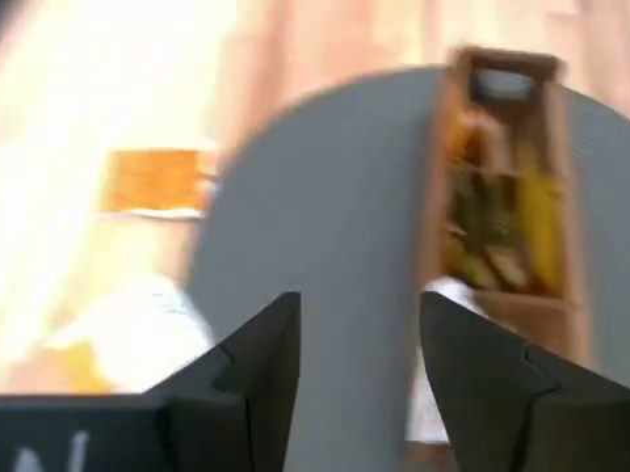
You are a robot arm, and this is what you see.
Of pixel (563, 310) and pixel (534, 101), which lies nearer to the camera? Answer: pixel (563, 310)
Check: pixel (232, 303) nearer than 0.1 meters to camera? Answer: No
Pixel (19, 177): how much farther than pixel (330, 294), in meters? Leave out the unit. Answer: 0.048
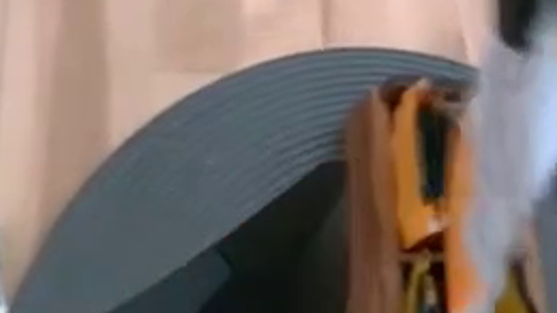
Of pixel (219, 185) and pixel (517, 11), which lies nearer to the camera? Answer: pixel (517, 11)
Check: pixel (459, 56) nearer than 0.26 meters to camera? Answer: No
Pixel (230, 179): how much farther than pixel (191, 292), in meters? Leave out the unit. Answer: 0.283
